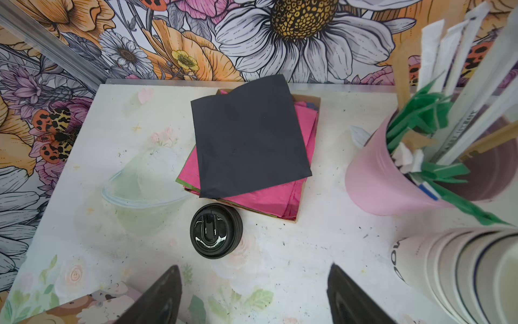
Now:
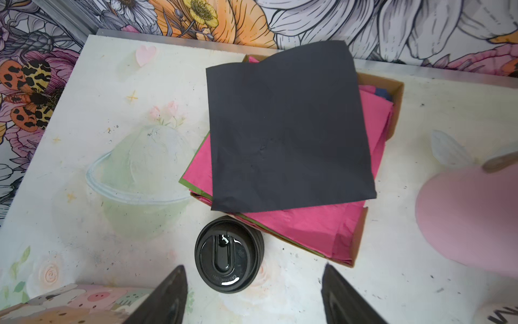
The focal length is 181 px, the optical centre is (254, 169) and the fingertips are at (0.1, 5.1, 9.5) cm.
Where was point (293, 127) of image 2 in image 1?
[253, 135]
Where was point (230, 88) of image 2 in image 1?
[209, 113]
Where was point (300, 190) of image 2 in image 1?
[261, 177]
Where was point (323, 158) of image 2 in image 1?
[274, 153]
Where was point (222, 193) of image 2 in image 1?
[207, 186]
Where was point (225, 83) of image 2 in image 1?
[206, 110]
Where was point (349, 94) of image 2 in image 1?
[287, 109]
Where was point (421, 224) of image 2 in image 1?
[350, 192]
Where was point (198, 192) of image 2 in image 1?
[189, 187]
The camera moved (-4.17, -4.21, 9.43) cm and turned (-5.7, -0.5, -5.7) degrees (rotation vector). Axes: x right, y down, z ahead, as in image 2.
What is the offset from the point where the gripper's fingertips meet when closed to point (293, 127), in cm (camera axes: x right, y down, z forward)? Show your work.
Same point in image 1: (253, 135)
Lens distortion: small
With the camera's turn undone = (253, 135) rotated by (5.7, 0.5, 5.7) degrees = (259, 116)
Parallax in x = 259 - 293 = -34 px
Pixels from centre = 259 - 254 = 5 px
Depth = (focal length * move right - pixels from centre * move ahead) / parallax = (181 * (-4.17) - 5 * 9.43) / (-34) = (-754.77 - 47.15) / (-34) = -801.92 / (-34) = 23.6 cm
Right of the camera ≈ 5.1 cm
Down from the camera ≈ -5.0 cm
Offset = (right, down, depth) - fingertips = (5.1, -5.0, 23.6) - (0.1, 5.1, 9.5) = (5.0, -10.1, 14.1) cm
Between the fingers? no
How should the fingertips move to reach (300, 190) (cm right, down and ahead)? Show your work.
Same point in image 1: (261, 177)
Lens distortion: small
With the camera's turn undone = (261, 177) rotated by (5.7, 0.5, 5.7) degrees = (263, 160)
Parallax in x = 263 - 300 = -37 px
Pixels from centre = 263 - 254 = 9 px
Depth = (focal length * move right - pixels from centre * move ahead) / parallax = (181 * (-4.17) - 9 * 9.43) / (-37) = (-754.77 - 84.87) / (-37) = -839.64 / (-37) = 22.7 cm
Right of the camera = (x - centre x) * depth / focal length = (300 - 254) * 22.7 / 181 = 5.8 cm
Down from the camera = (y - centre y) * depth / focal length = (190 - 169) * 22.7 / 181 = 2.6 cm
Offset = (right, down, depth) - fingertips = (5.8, 2.6, 22.7) - (0.1, 5.1, 9.5) = (5.7, -2.5, 13.2) cm
Between the fingers? no
